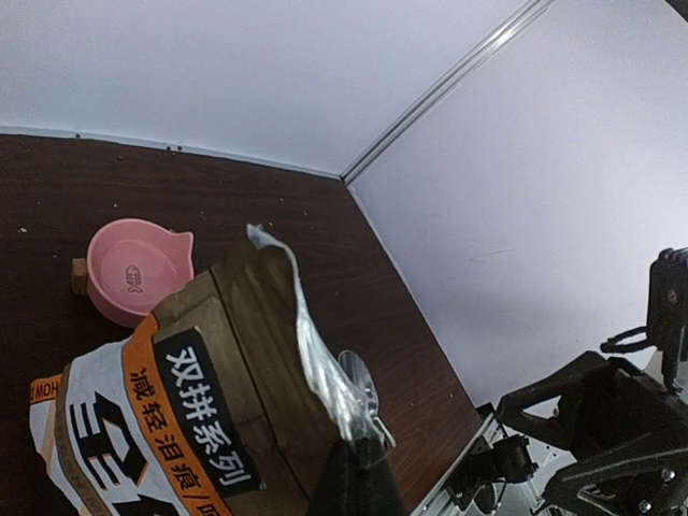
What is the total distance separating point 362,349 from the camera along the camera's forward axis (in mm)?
613

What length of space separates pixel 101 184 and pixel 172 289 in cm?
20.4

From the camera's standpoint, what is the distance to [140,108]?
0.48m

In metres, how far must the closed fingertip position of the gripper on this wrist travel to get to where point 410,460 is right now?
0.52

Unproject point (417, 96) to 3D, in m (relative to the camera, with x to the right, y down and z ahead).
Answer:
(0.163, -0.433, 0.831)

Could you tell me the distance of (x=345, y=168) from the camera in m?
0.96

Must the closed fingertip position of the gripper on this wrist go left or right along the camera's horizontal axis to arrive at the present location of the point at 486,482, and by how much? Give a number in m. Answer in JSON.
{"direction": "right", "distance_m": 0.250}

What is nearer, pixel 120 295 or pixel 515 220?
pixel 120 295

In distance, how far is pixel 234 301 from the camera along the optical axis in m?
0.11

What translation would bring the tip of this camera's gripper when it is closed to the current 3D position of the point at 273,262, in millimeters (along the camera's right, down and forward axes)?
(-24, -55, 8)

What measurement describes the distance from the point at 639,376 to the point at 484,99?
0.78 m

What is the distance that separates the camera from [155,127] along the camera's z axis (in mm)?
527

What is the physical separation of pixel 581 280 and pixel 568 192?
187 mm

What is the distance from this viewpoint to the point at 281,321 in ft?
0.32

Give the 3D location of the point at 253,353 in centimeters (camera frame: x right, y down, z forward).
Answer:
(-2.9, 2.5, 10.2)

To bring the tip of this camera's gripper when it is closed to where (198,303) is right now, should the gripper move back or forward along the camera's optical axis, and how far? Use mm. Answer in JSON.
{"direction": "forward", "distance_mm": 21}

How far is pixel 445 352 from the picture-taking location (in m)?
0.86

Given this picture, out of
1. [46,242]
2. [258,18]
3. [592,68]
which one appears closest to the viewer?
[46,242]

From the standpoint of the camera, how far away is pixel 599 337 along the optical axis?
25.24 inches

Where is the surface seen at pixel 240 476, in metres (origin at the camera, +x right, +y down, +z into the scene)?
(-0.036, 0.067, 0.100)

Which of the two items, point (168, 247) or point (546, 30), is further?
point (546, 30)

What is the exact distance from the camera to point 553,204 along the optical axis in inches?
27.27

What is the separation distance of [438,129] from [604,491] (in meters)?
0.85

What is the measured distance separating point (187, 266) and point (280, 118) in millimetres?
416

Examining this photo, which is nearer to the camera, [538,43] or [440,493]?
[440,493]

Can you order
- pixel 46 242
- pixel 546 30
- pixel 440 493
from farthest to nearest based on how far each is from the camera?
1. pixel 546 30
2. pixel 440 493
3. pixel 46 242

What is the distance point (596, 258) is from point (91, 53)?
96.1 centimetres
